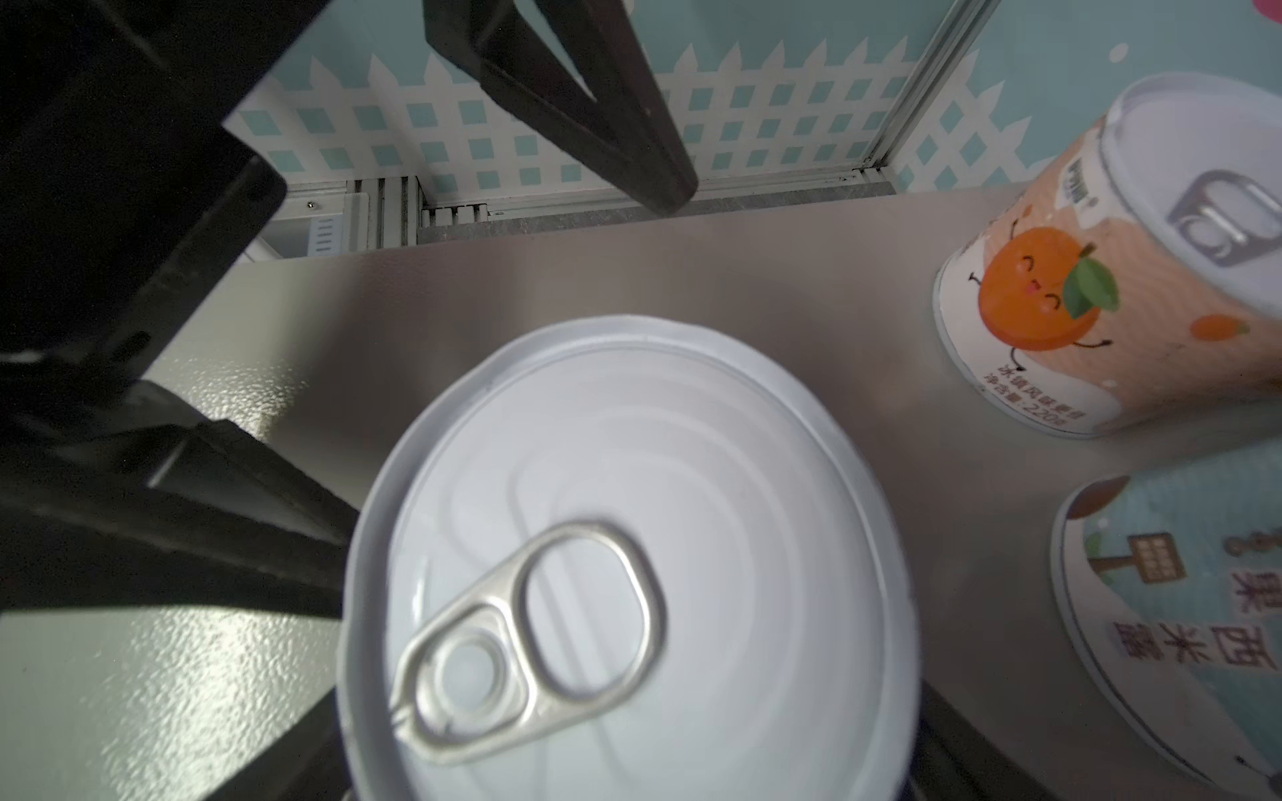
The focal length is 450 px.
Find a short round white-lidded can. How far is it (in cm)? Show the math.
Pixel: (629, 619)
Opposite edges: (349, 558), (903, 558)
Size in the image = 903 - 349 = 554 px
True size ≈ 7.7 cm
Depth = focal length * true size / size in the image = 450 * 7.7 / 554 = 6.3 cm
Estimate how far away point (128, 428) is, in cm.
8.1
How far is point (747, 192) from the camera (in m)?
0.668
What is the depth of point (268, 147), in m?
0.549
